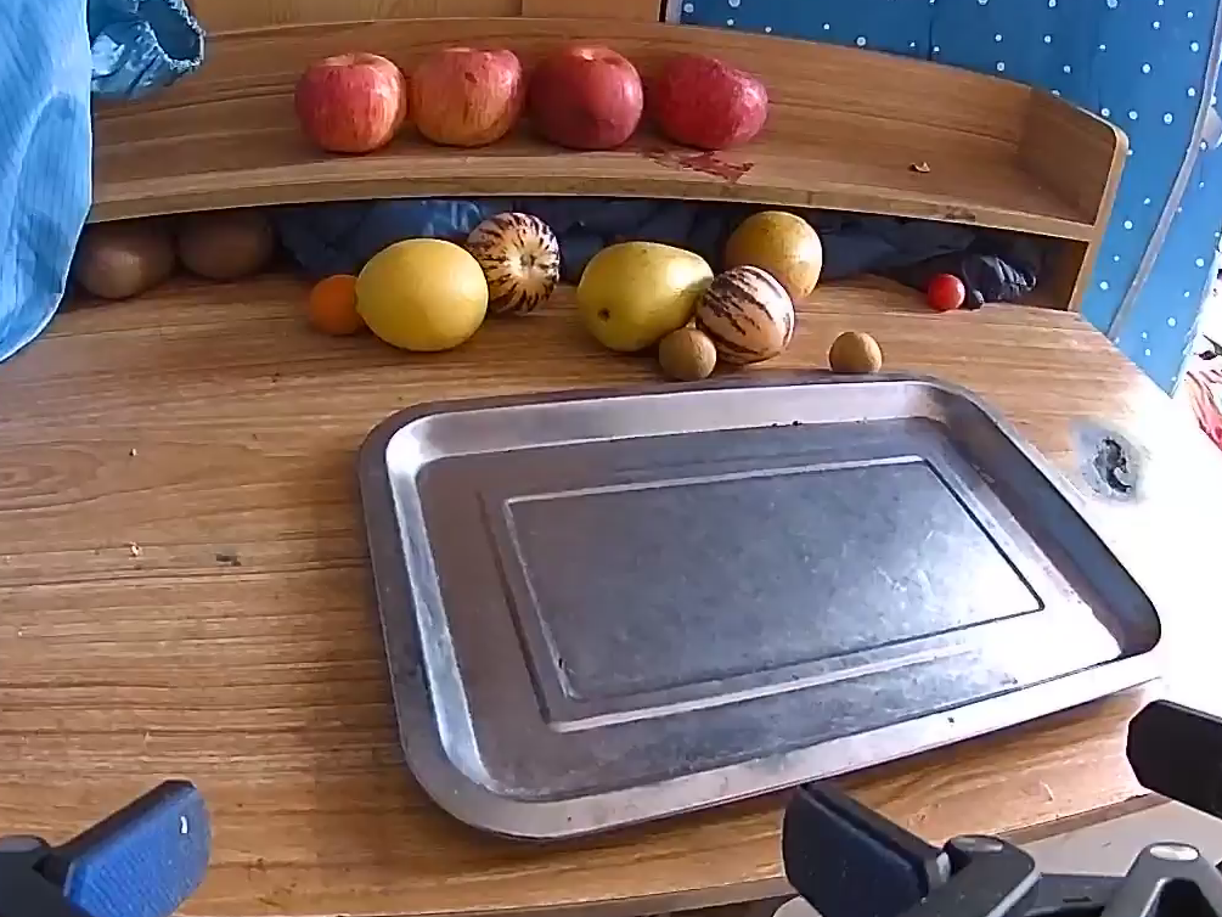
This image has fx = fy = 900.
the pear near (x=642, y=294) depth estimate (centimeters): 40.4
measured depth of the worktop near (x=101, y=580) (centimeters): 30.9
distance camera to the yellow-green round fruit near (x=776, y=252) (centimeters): 44.8
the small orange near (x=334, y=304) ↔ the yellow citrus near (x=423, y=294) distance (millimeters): 54
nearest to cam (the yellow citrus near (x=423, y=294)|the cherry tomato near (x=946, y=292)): yellow citrus
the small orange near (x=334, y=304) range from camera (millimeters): 428
